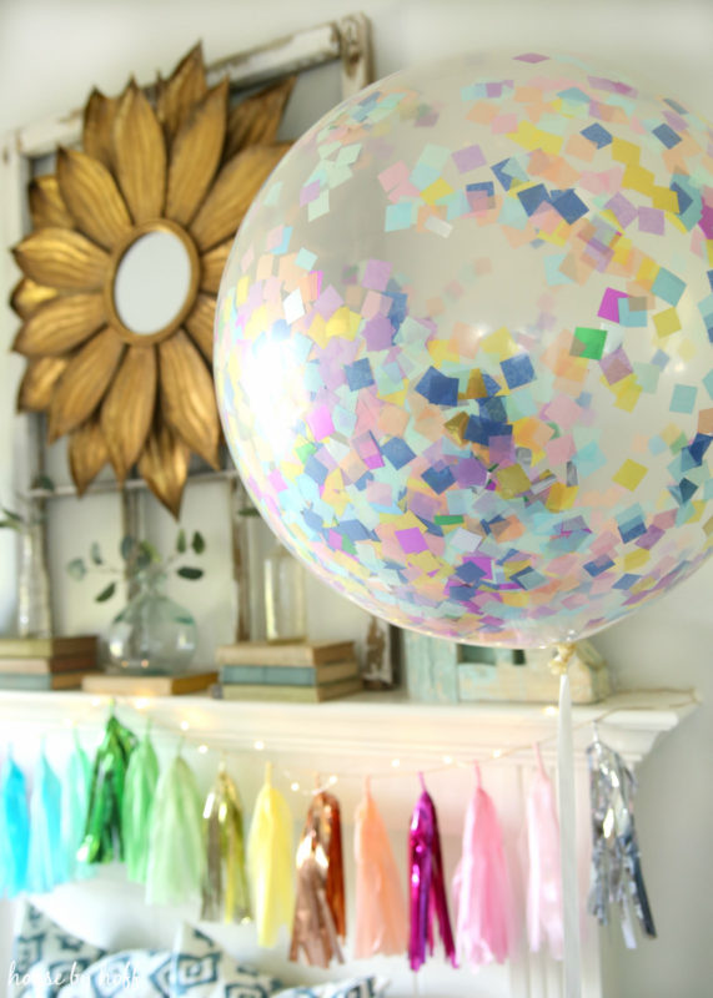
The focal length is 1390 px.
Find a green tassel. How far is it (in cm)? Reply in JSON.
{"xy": [139, 809], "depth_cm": 255.5}
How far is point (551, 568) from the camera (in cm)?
139.0
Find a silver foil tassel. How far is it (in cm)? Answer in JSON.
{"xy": [614, 845], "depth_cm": 210.1}
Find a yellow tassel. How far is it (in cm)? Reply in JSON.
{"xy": [271, 862], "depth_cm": 239.6}
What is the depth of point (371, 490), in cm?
137.1
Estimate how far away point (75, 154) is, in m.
2.852
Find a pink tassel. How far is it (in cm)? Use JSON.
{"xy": [542, 867], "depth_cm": 217.5}
